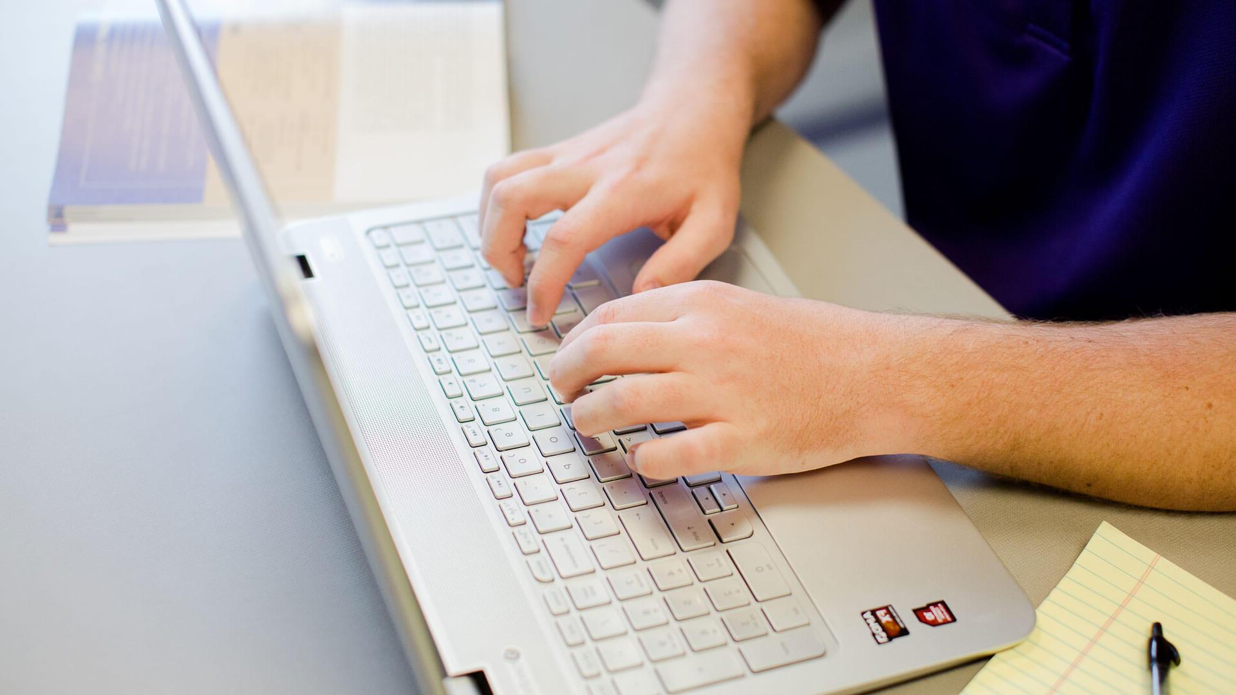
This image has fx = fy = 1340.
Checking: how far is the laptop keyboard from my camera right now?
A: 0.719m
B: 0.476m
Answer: A: 0.719m
